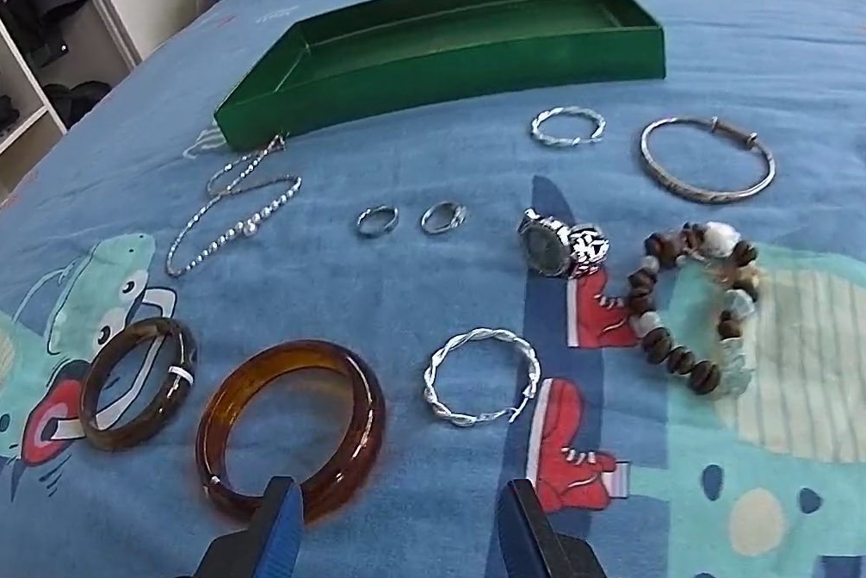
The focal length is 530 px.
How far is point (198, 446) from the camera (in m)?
0.20
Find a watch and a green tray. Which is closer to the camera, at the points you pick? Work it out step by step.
Watch: at (557, 247), depth ~ 19.2 cm
Green tray: at (471, 30), depth ~ 38.8 cm
Comparison: 19.2 < 38.8
Closer to the camera: watch
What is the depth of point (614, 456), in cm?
15.1
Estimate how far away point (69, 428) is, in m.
0.25
